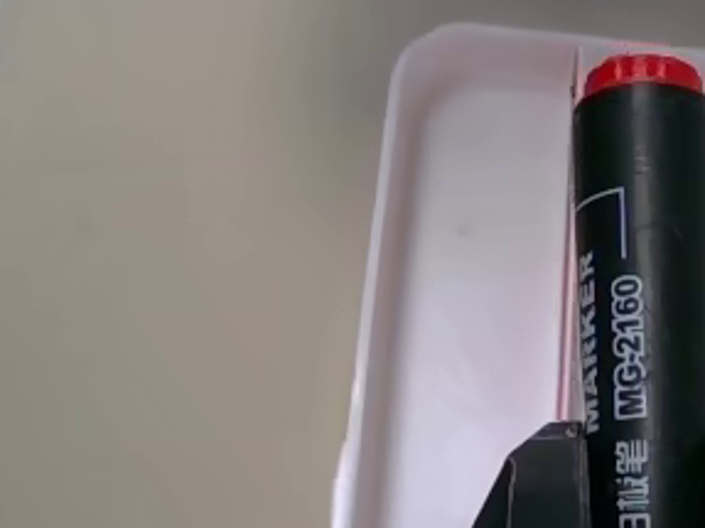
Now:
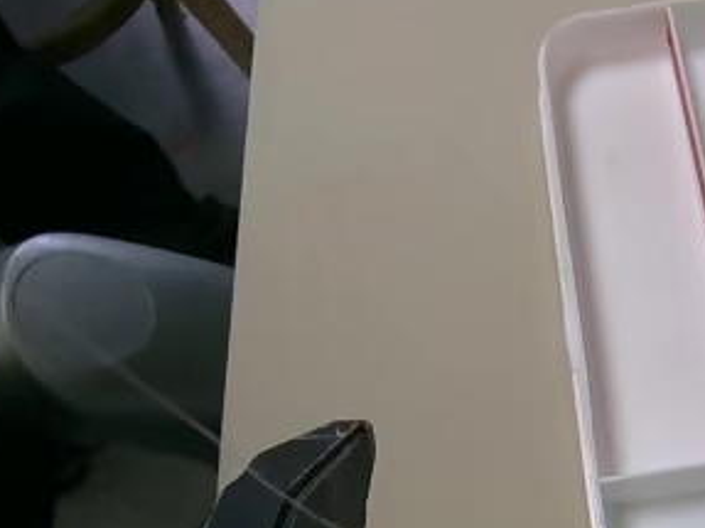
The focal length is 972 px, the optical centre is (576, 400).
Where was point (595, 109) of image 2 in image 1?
[456, 148]
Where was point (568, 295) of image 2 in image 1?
[357, 420]
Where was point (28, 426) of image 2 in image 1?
out of view
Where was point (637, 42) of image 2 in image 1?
[531, 73]
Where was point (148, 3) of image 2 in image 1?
out of view
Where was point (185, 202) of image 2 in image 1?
out of view
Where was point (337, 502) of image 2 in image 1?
on the gripper
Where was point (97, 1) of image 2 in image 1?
out of view
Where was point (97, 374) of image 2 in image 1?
out of view
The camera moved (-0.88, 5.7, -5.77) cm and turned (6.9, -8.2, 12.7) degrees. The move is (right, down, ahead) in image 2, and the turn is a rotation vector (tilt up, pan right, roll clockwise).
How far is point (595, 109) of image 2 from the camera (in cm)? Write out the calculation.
Same point in image 1: (456, 148)
Lens distortion: small
Corrected for the turn = (456, 148) rotated by (-6.9, 8.2, -12.7) degrees = (558, 287)
Disparity in y = 287 - 109 = 178 px
Pixels from centre = 287 - 400 = -113 px
Depth = (focal length * move down - pixels from centre * move ahead) / disparity = (972 * 5.7 - (-113) * (-5.77)) / 178 = (5540.4 - 652.01) / 178 = 4888.39 / 178 = 27.5 cm
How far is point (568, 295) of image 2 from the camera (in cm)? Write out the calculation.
Same point in image 1: (357, 420)
Lens distortion: small
Corrected for the turn = (357, 420) rotated by (-6.9, 8.2, -12.7) degrees = (519, 568)
Disparity in y = 568 - 295 = 273 px
Pixels from centre = 568 - 400 = 168 px
Depth = (focal length * move down - pixels from centre * move ahead) / disparity = (972 * 5.7 - 168 * (-5.77)) / 273 = (5540.4 - (-969.36)) / 273 = 6509.76 / 273 = 23.8 cm
